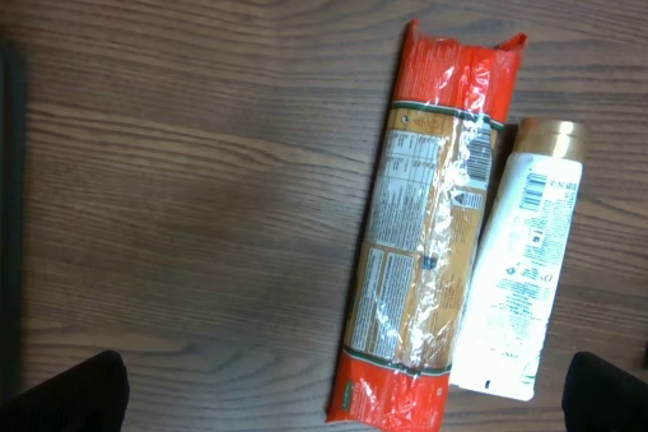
> Am I right that the tube near x=521, y=249 is wider than 1 inch? (Y/N)
Y
> The tube near x=521, y=249, length end to end in inches?
about 8.3 inches
> Depth to the tube near x=521, y=249, please. Report lengths in inches.
about 11.6 inches
